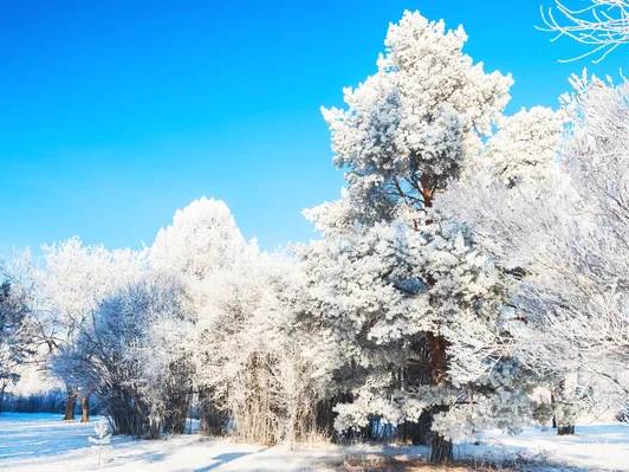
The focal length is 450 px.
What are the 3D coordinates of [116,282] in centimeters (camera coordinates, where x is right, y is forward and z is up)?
(-1075, 2444, -251)

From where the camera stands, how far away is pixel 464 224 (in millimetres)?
8750

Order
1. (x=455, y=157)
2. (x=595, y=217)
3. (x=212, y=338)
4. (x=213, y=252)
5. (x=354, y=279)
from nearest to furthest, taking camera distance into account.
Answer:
(x=595, y=217) → (x=354, y=279) → (x=455, y=157) → (x=212, y=338) → (x=213, y=252)

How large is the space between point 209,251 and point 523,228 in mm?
24368

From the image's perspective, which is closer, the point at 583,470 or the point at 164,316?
the point at 583,470

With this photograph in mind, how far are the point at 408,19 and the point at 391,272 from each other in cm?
699

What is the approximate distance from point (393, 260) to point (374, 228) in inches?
36.6

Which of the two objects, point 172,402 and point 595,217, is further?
point 172,402

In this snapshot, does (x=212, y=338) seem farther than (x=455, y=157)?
Yes

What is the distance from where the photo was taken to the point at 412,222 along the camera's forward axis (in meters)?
11.1

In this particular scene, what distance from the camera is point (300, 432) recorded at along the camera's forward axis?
14.1 meters

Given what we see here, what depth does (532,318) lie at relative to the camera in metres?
7.71

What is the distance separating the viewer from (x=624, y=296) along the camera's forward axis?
5847 mm

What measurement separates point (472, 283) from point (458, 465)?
4.61 m

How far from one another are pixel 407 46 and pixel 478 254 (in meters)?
6.14

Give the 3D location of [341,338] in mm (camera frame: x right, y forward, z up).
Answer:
(550, 9237, -2122)

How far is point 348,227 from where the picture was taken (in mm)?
12186

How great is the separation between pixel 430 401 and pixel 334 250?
3.53 m

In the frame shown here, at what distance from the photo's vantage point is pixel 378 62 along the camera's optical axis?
12.4 metres

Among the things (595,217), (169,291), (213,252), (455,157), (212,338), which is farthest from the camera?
(213,252)

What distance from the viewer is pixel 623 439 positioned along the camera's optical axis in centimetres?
1818

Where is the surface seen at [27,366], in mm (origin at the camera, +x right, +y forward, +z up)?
(-18097, 28491, -8215)

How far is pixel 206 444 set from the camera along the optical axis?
14.1 metres
